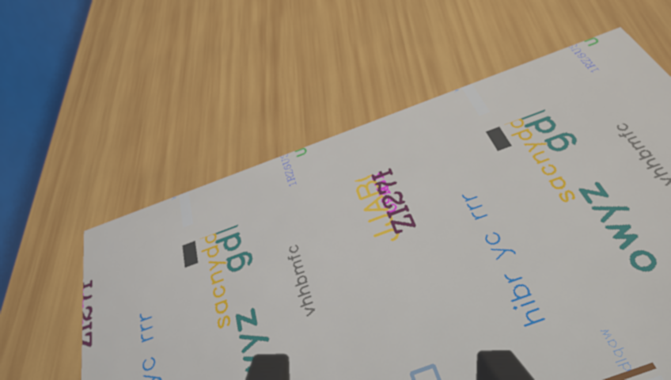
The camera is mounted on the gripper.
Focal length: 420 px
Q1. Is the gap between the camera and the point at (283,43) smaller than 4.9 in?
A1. nope

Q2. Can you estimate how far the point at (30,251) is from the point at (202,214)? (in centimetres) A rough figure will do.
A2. about 10 cm

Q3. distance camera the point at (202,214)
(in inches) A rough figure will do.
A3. about 8 in

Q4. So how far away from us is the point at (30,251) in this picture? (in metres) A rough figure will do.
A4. about 0.23 m

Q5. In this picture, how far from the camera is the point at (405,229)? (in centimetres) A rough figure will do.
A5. about 19 cm

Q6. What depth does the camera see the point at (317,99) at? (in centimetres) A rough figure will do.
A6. about 23 cm

